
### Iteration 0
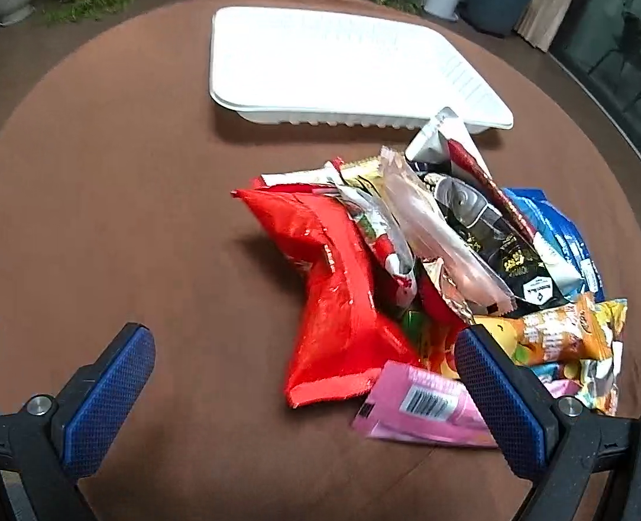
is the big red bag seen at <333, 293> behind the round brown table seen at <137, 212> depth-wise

No.

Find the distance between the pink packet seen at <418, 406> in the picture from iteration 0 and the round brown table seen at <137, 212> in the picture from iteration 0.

21.0 cm.

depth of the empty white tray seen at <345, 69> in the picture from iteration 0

36.6 cm.


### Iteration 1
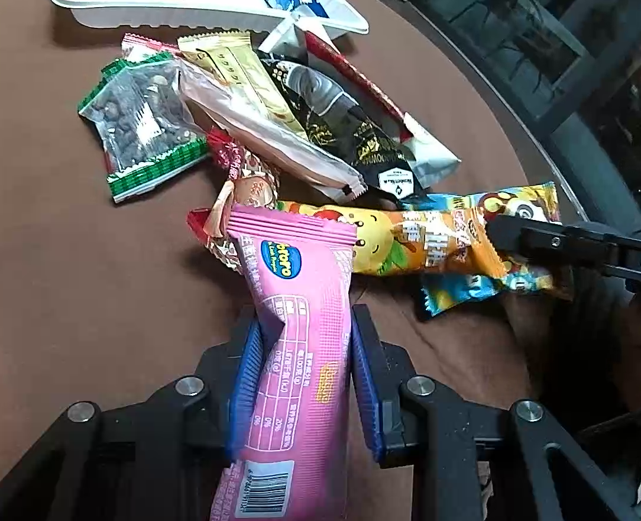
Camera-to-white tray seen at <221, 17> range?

22.6 cm.

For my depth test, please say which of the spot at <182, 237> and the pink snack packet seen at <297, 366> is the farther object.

The spot at <182, 237>.

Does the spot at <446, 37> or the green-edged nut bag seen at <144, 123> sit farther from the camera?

The spot at <446, 37>.

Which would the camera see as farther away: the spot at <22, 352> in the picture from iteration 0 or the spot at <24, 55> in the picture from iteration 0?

The spot at <24, 55> in the picture from iteration 0.

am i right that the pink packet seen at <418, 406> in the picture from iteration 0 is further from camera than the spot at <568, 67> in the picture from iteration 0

No.

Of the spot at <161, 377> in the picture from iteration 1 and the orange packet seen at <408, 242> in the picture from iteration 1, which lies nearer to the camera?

The spot at <161, 377> in the picture from iteration 1.

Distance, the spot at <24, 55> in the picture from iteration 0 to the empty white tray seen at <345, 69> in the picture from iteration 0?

171.9 cm.

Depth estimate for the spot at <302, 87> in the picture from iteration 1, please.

20.8 cm.

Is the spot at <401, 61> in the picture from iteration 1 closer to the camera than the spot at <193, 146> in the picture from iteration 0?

No.

